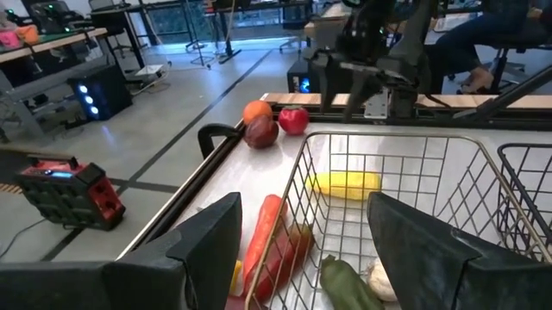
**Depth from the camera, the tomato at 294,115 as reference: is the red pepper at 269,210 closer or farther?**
closer

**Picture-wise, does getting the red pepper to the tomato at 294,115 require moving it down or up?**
up

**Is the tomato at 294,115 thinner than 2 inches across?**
No.

